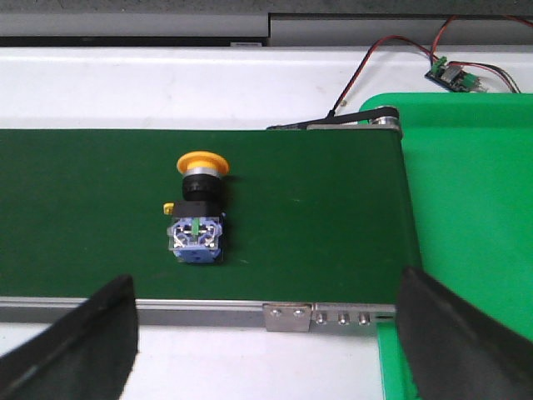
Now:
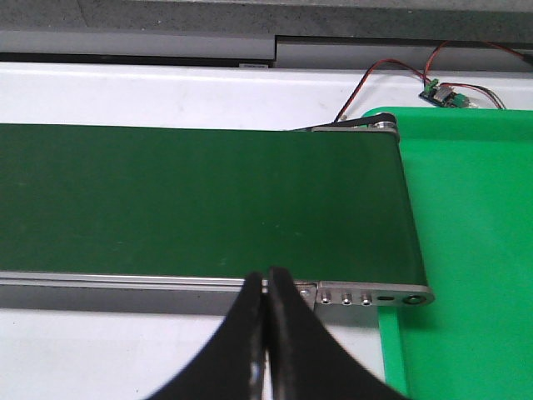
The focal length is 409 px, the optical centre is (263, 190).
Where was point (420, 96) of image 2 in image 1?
[426, 76]
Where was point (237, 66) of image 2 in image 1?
[228, 45]
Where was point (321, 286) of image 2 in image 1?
[316, 308]
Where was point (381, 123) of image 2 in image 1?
[383, 119]
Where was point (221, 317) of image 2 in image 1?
[215, 330]
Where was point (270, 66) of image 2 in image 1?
[264, 44]
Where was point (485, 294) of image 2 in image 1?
[490, 301]
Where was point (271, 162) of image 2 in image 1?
[263, 166]
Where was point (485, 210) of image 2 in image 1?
[493, 207]
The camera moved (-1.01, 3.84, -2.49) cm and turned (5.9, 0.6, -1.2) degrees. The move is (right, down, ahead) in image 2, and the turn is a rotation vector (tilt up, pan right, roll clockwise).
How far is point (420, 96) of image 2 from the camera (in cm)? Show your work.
In image 1: (426, 76)
Lens distortion: small
Corrected for the turn = (426, 76) rotated by (-5.9, -0.6, 1.2) degrees = (419, 124)
Disparity in y = 124 - 96 = 28 px
Pixels from centre = 124 - 190 = -66 px
Depth = (focal length · move down - pixels from centre · move ahead) / disparity = (409 · 3.84 - (-66) · (-2.49)) / 28 = (1570.56 - 164.34) / 28 = 1406.22 / 28 = 50.2 cm
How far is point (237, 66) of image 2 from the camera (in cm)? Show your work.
In image 1: (228, 45)
Lens distortion: small
Corrected for the turn = (228, 45) rotated by (-5.9, -0.6, 1.2) degrees = (227, 90)
Disparity in y = 90 - 66 = 24 px
Pixels from centre = 90 - 190 = -100 px
Depth = (focal length · move down - pixels from centre · move ahead) / disparity = (409 · 3.84 - (-100) · (-2.49)) / 24 = (1570.56 - 249) / 24 = 1321.56 / 24 = 55.1 cm
